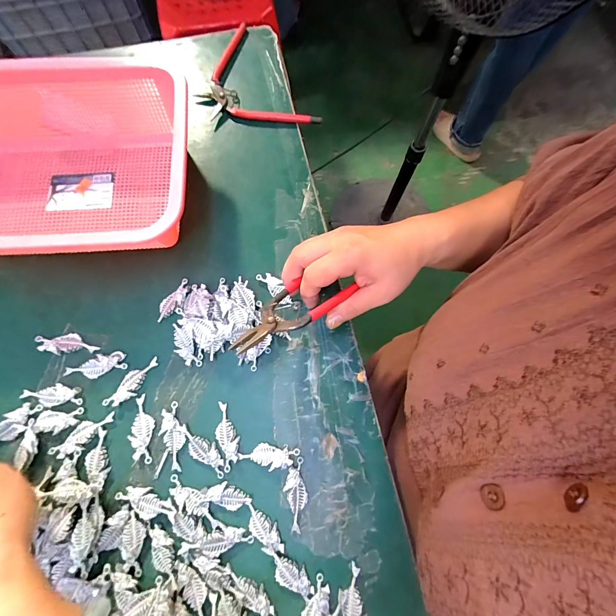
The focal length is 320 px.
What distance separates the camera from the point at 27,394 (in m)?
0.294

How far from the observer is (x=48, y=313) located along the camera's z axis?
315mm

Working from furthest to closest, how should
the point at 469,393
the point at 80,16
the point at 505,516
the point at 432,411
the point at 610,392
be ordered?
the point at 80,16 > the point at 432,411 > the point at 469,393 > the point at 505,516 > the point at 610,392

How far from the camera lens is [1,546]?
17.7 cm

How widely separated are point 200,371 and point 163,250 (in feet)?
0.430

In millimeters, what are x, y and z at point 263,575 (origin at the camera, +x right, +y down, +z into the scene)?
(-37, 221, 263)

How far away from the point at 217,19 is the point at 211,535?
1.024 metres

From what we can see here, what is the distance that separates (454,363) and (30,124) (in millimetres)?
476

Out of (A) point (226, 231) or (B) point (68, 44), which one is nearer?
(A) point (226, 231)

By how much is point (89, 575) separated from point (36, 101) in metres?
0.439

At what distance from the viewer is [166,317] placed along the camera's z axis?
0.315 m

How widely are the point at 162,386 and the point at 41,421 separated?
107 millimetres

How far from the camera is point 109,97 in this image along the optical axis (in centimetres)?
32.7

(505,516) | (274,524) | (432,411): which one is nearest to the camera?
(505,516)

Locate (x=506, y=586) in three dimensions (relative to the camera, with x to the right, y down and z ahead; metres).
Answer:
(0.101, 0.142, 0.163)

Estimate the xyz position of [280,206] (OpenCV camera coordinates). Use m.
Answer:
(-0.031, -0.113, 0.353)

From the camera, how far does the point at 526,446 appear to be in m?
0.179

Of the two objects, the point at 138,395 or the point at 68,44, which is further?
the point at 68,44

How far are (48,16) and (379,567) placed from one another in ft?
5.549

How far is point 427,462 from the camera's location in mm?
254

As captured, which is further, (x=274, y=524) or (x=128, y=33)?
(x=128, y=33)

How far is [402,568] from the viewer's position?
265mm

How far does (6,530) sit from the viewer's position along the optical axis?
0.185m
